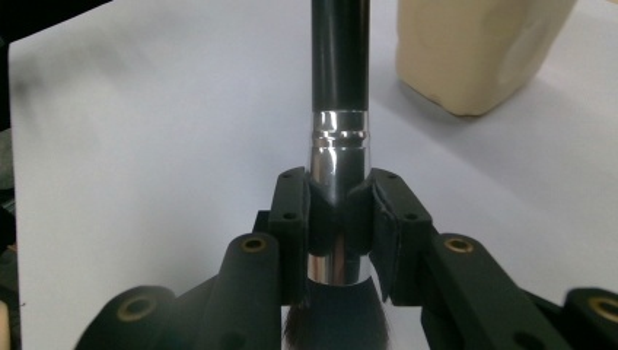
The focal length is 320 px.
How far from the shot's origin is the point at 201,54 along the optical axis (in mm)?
329

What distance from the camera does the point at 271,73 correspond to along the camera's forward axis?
0.290m

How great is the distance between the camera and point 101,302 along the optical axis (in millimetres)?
195

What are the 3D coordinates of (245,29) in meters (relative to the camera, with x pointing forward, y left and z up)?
(0.340, 0.068, 0.155)

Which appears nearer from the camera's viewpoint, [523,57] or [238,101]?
[523,57]

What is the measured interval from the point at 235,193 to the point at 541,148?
20.3 cm

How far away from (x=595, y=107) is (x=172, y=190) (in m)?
0.299

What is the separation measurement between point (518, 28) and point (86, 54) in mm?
433

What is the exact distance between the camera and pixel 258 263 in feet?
0.203

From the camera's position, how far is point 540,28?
173 millimetres

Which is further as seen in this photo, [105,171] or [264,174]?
[105,171]

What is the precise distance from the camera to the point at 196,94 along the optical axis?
29.3 cm

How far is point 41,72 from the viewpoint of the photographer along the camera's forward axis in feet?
1.214

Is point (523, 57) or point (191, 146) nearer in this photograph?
point (523, 57)

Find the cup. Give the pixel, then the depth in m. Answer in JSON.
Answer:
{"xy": [472, 50], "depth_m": 0.175}

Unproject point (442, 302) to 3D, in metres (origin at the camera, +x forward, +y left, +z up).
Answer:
(0.062, -0.026, -0.025)

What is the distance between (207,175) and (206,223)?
0.040 metres

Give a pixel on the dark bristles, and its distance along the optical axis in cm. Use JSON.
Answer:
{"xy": [338, 321], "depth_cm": 7.7}

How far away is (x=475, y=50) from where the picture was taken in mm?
174
